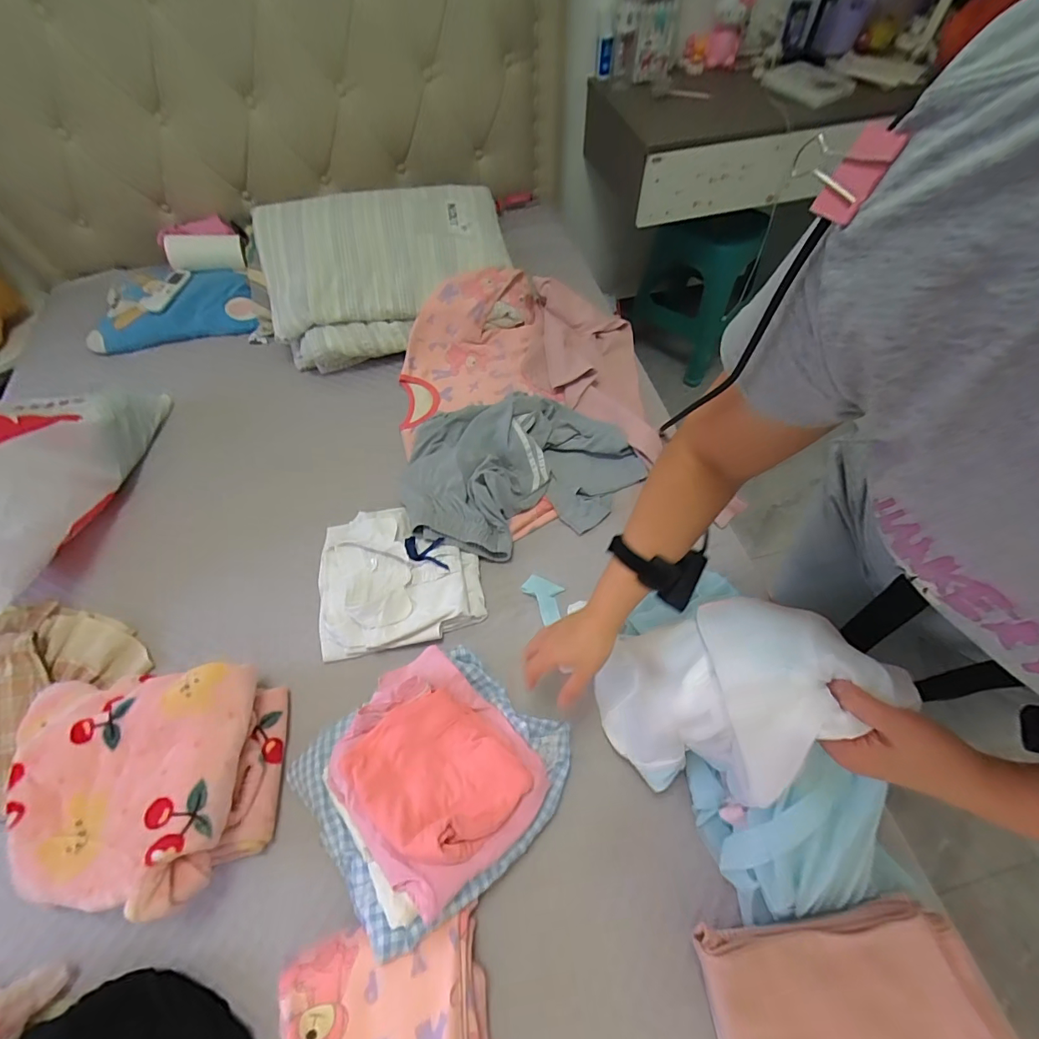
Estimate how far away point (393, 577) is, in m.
0.744
